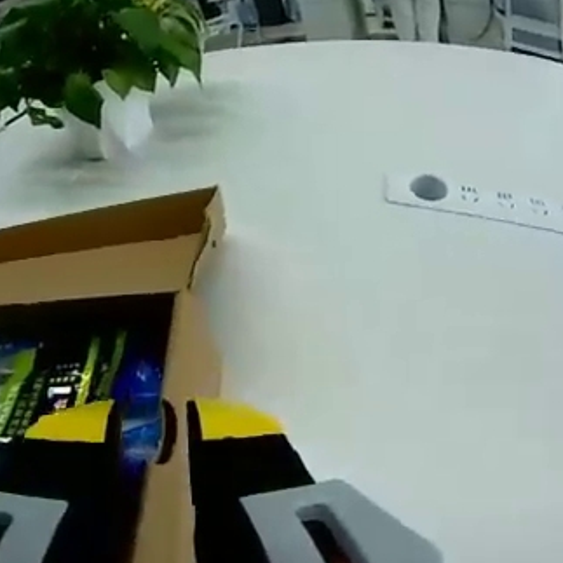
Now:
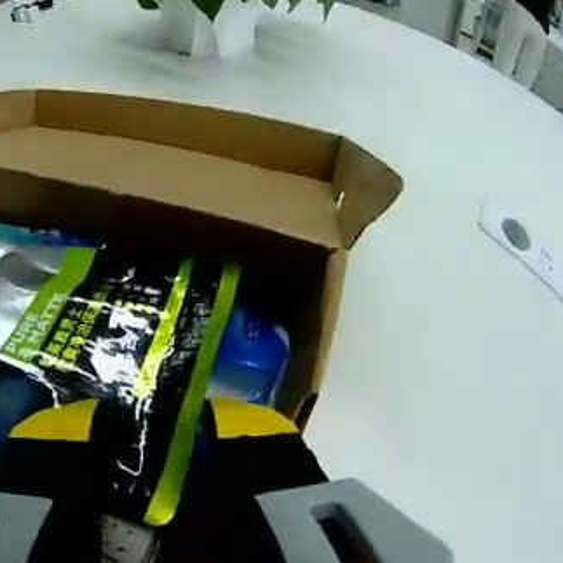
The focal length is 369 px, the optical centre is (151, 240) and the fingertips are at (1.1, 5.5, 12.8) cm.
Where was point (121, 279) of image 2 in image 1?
[54, 363]
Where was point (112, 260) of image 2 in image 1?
[47, 352]
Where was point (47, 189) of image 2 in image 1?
out of view
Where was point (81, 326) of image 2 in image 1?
[30, 403]
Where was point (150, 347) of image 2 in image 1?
[75, 402]
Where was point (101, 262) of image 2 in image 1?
[40, 356]
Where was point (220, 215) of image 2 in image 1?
[103, 296]
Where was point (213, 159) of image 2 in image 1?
[115, 248]
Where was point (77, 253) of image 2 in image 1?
[25, 354]
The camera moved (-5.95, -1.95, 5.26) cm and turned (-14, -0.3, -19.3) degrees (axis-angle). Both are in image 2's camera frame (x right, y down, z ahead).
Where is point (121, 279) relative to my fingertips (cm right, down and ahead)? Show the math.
Same point in image 1: (54, 363)
Lens distortion: too large to triangulate
Depth ≈ 17.5 cm
Right of the camera = (x - centre x) * depth / focal length = (121 - 151) * 17.5 / 369 = -1.4 cm
Down from the camera = (y - centre y) * depth / focal length = (279 - 240) * 17.5 / 369 = 1.8 cm
From the fingertips = (right, down, depth) - fingertips = (-1.4, 1.8, 17.5) - (1.1, 5.5, 12.8) = (-2.5, -3.7, 4.7) cm
Would closing now pinch that exact spot? no
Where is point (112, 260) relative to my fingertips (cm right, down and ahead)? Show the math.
Same point in image 1: (47, 352)
Lens distortion: too large to triangulate
Depth ≈ 18.7 cm
Right of the camera = (x - centre x) * depth / focal length = (112 - 151) * 18.7 / 369 = -2.0 cm
Down from the camera = (y - centre y) * depth / focal length = (260 - 240) * 18.7 / 369 = 1.0 cm
From the fingertips = (right, down, depth) - fingertips = (-2.0, 1.0, 18.7) - (1.1, 5.5, 12.8) = (-3.1, -4.5, 5.9) cm
Would closing now pinch that exact spot? no
